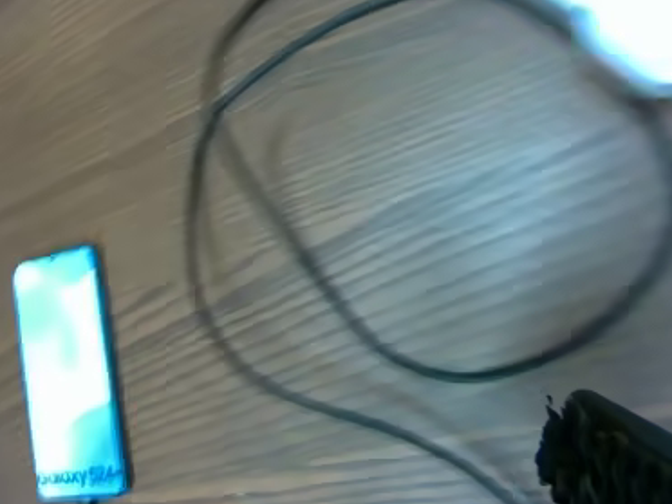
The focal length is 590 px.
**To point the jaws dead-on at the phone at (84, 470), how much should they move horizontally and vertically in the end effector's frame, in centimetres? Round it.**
Left 12 centimetres; down 24 centimetres.

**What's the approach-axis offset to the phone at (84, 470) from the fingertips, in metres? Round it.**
0.19 metres.

